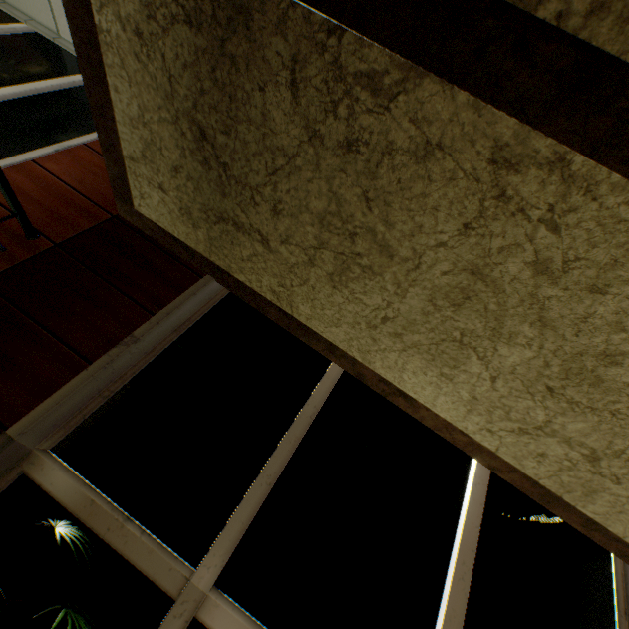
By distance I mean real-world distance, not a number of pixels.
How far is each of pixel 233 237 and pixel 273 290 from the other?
46 centimetres

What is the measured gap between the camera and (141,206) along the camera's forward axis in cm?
253

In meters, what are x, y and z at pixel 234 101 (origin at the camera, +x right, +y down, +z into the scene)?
(-0.39, -1.03, 1.54)

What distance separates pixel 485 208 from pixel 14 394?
104 inches

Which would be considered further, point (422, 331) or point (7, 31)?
point (7, 31)

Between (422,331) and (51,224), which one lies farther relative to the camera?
(51,224)

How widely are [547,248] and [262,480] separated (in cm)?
199

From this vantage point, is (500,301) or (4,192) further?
(4,192)

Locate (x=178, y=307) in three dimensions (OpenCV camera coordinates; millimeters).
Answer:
(-1027, -55, 2420)

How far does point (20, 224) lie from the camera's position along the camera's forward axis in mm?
2474

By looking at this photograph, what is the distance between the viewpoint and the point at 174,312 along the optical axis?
94.5 inches

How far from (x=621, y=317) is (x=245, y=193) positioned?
189 centimetres

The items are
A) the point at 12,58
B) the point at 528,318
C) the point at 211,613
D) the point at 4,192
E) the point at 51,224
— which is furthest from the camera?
the point at 12,58

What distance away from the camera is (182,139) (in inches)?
73.3

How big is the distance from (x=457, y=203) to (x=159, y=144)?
179 centimetres

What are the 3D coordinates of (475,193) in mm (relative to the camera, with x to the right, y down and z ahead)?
(641, -480, 1263)

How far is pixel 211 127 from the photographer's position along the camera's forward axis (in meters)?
1.70

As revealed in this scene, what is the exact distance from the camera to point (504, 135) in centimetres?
110

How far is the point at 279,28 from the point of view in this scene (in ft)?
4.09

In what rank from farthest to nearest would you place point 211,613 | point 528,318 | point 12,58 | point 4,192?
point 12,58 > point 4,192 > point 211,613 > point 528,318

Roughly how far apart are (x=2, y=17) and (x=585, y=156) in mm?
7149

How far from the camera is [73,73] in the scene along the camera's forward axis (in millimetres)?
4112

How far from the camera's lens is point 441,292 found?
1631 mm
